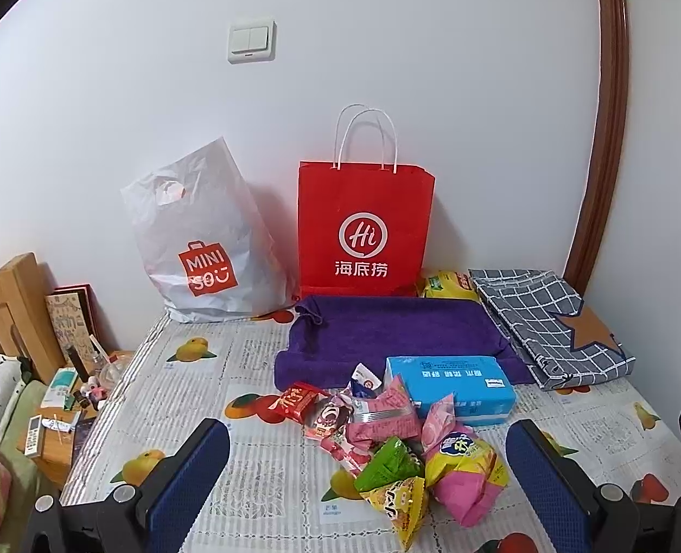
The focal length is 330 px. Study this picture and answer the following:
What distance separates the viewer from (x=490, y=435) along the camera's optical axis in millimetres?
351

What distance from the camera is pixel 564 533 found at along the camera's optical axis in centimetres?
4.9

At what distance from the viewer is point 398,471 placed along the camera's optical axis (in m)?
0.27

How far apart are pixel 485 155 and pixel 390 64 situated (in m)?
0.27

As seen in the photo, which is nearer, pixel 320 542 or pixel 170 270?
pixel 320 542

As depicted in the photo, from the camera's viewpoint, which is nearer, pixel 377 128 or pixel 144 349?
pixel 144 349

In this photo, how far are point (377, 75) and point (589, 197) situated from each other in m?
0.57

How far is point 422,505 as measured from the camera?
22.1 cm

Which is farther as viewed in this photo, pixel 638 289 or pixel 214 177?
pixel 638 289

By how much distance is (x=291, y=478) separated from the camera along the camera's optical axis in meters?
0.30

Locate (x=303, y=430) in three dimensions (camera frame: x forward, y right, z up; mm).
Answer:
(365, -47, -182)

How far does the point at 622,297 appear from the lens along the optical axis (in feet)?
1.89

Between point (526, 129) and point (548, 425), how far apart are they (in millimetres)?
597

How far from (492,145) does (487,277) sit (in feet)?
0.96

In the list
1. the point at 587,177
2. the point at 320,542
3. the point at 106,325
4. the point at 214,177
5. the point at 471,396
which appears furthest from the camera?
the point at 106,325

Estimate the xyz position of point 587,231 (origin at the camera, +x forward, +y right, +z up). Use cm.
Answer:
(66.3, 60.9, 13.9)

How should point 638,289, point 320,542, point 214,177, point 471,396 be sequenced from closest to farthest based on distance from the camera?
point 320,542 → point 471,396 → point 214,177 → point 638,289

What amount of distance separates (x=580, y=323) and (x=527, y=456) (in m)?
0.64

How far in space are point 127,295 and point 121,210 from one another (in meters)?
0.22

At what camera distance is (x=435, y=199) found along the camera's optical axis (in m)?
0.67

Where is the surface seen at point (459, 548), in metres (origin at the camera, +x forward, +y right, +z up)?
(0.216, 0.107, -0.249)

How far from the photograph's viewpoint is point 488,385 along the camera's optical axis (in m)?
0.36

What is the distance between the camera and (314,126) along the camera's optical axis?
0.59 meters
